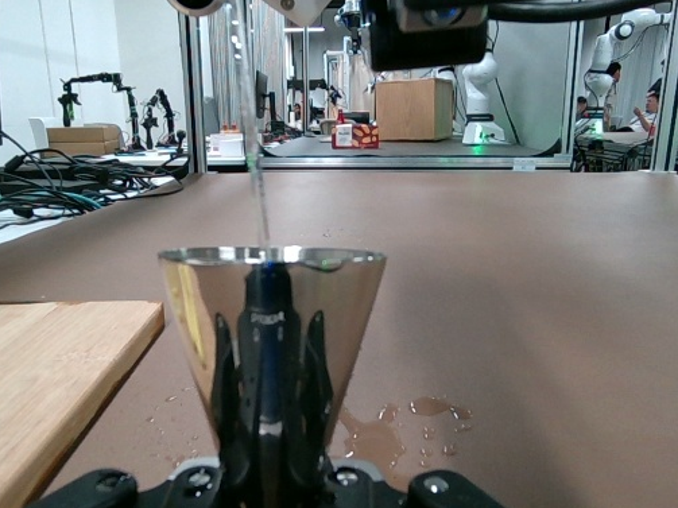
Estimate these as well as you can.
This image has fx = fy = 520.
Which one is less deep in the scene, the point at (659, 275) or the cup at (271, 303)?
the cup at (271, 303)

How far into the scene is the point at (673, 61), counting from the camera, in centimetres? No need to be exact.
121 cm

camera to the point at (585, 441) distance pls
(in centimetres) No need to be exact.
24 cm

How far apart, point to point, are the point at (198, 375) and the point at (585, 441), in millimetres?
205 mm

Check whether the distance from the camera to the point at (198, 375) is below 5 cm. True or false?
false

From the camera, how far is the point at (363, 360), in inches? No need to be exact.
13 in

